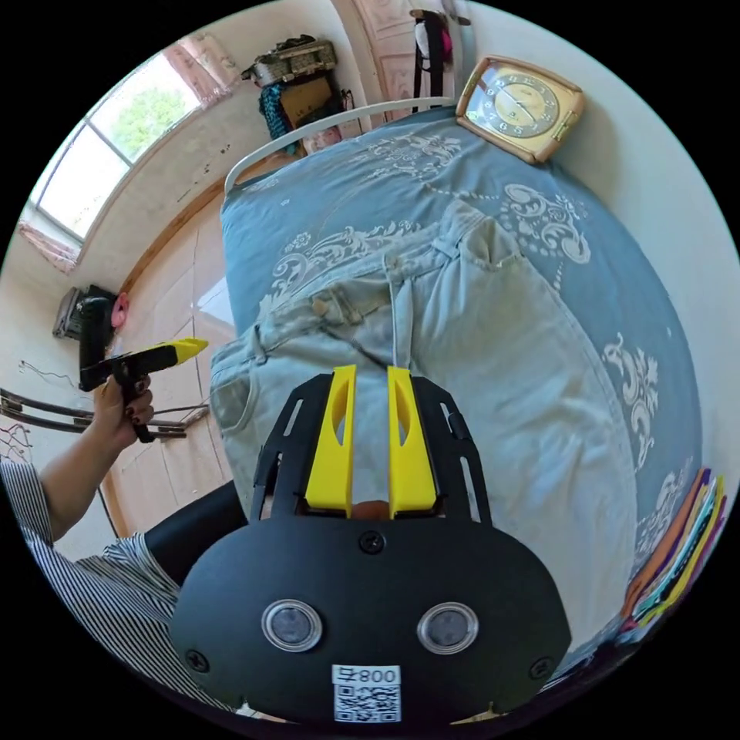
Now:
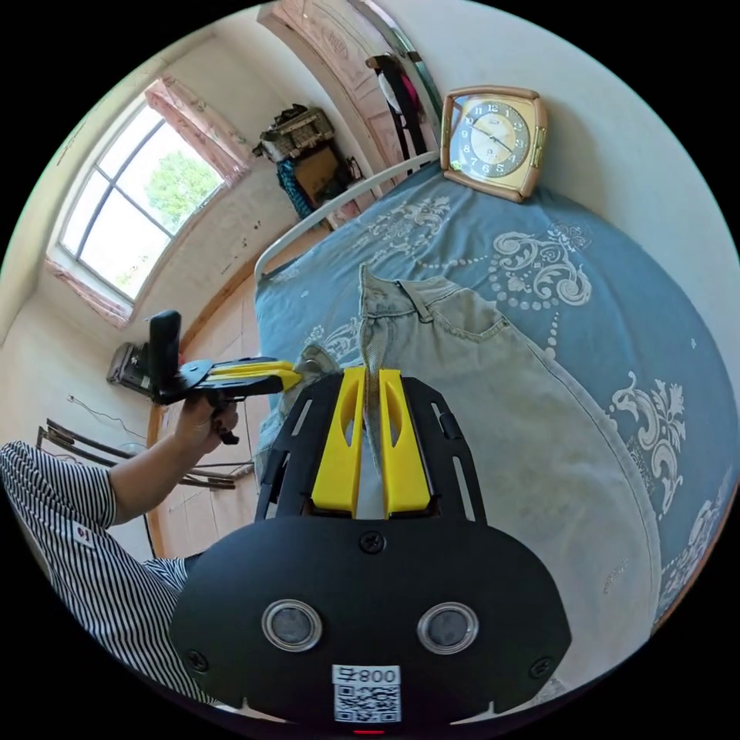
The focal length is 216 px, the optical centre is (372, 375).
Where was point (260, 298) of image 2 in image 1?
[228, 208]
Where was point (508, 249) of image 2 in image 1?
[519, 197]
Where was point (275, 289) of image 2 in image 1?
[248, 198]
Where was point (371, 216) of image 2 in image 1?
[371, 138]
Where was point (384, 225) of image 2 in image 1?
[387, 147]
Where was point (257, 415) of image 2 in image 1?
[209, 352]
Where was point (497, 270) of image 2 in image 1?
[508, 212]
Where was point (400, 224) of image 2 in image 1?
[405, 150]
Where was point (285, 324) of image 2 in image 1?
[260, 233]
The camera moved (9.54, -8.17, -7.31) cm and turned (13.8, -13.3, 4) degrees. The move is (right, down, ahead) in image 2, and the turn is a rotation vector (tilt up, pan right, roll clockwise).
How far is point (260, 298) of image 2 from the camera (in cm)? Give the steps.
In image 1: (228, 208)
Lens distortion: too large to triangulate
Estimated depth ~ 92.1 cm
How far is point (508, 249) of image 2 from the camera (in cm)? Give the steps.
In image 1: (519, 197)
Lens distortion: too large to triangulate
Estimated depth ~ 49.9 cm
